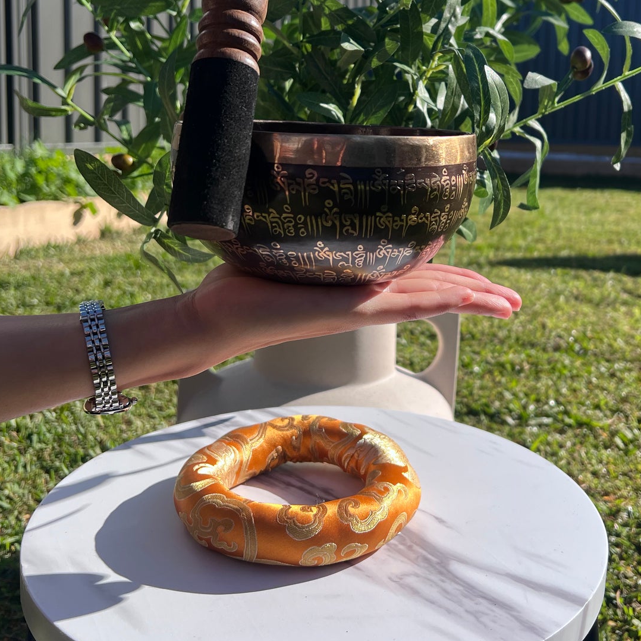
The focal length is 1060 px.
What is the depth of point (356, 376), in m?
0.782
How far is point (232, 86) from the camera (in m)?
0.451
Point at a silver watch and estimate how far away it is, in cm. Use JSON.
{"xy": [100, 362], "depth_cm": 50.0}
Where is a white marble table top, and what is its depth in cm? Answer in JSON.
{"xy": [314, 623], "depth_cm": 44.7}
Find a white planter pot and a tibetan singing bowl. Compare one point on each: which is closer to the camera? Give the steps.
White planter pot: pixel (330, 374), depth ≈ 77.4 cm
Tibetan singing bowl: pixel (348, 201), depth ≈ 49.8 cm
Comparison: 49.8 < 77.4
Closer to the camera: tibetan singing bowl
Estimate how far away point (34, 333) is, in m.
0.494
